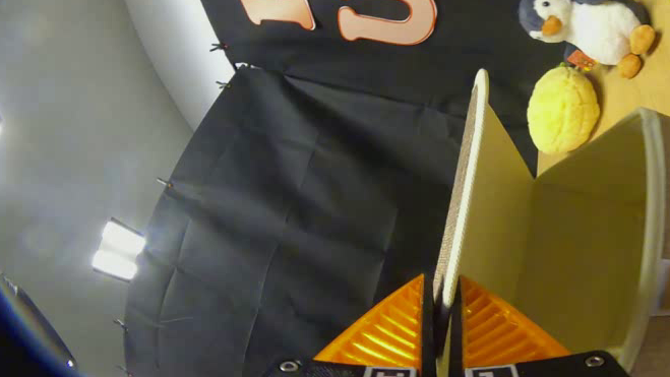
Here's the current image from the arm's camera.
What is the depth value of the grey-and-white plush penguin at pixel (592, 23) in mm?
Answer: Seen from the camera, the grey-and-white plush penguin at pixel (592, 23) lies at a depth of 313 mm.
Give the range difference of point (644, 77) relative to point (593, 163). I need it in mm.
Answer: Relative to the camera, point (644, 77) is deeper than point (593, 163) by 86 mm.
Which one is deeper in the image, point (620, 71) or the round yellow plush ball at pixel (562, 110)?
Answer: Of the pair the round yellow plush ball at pixel (562, 110) and point (620, 71), the one farther out is the round yellow plush ball at pixel (562, 110).
